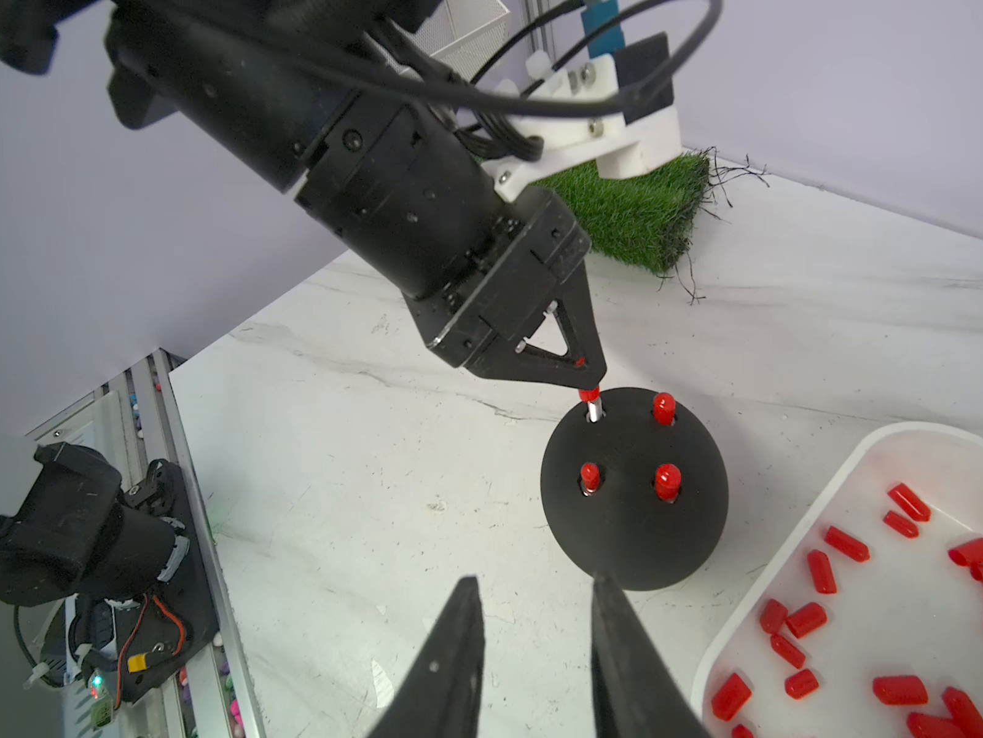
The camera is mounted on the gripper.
how much left or right till im lined up with the white tray located at [908, 611]
Around 23.1 centimetres to the right.

how much left or right till im lined up with the red cap located at [666, 475]
Around 6.7 centimetres to the right.

Please estimate how far the white tray located at [908, 611] lies ahead of the gripper tips along its pointing axis.
10.2 centimetres or so.

Measure how far the white tray located at [908, 611] sits above or below the gripper's centerline in the wrist view.
You need 15.4 centimetres down.

Give me the depth of the red cap located at [666, 475].
About 20.7 centimetres from the camera.

